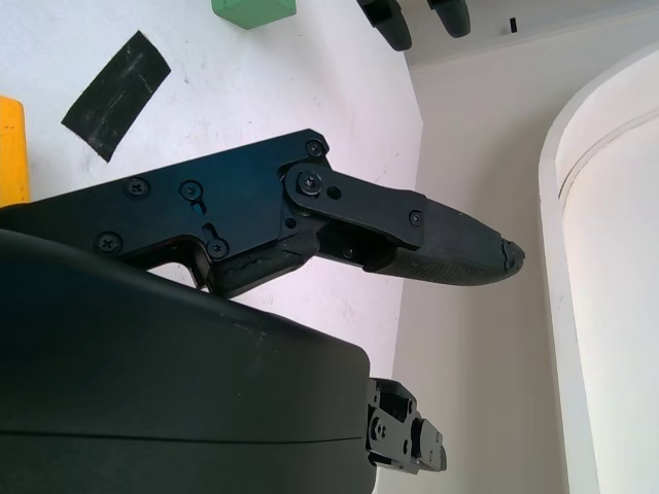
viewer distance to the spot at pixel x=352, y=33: 0.59 m
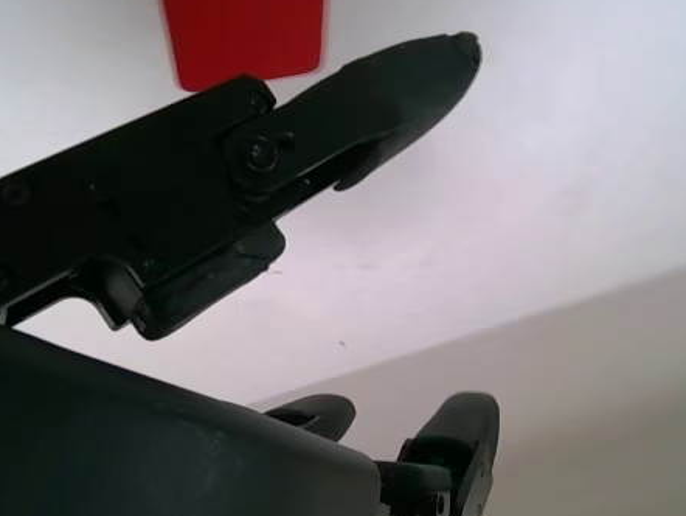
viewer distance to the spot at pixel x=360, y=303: 0.49 m
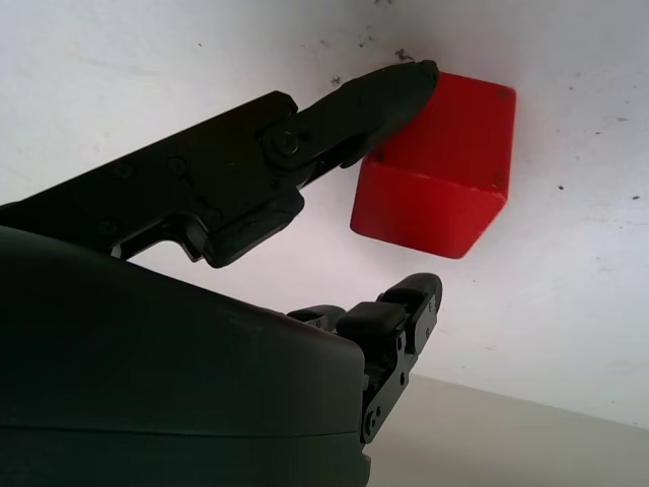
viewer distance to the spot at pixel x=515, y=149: 0.17 m
